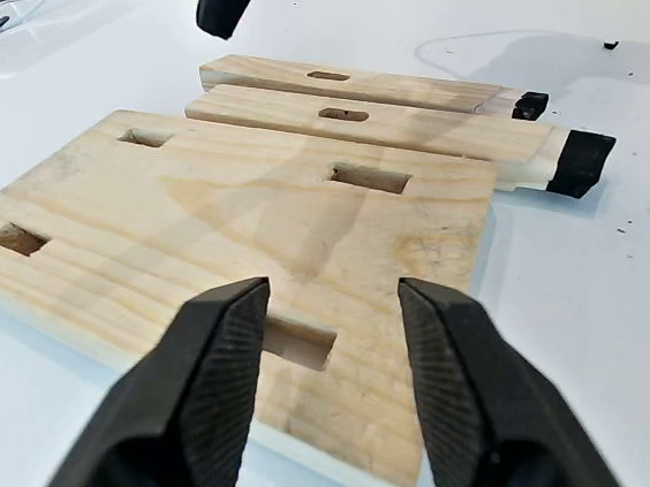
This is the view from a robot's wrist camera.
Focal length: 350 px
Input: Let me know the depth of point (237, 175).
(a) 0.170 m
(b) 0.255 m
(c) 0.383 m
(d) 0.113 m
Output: (a) 0.170 m
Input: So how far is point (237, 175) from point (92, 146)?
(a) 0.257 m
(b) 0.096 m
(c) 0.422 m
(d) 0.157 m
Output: (b) 0.096 m
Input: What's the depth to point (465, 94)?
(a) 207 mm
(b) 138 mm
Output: (a) 207 mm
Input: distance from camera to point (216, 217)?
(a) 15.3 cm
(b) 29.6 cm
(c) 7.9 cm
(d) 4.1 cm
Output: (a) 15.3 cm
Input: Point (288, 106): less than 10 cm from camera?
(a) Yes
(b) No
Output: (b) No
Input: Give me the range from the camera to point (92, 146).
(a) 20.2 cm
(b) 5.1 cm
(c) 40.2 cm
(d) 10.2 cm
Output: (a) 20.2 cm
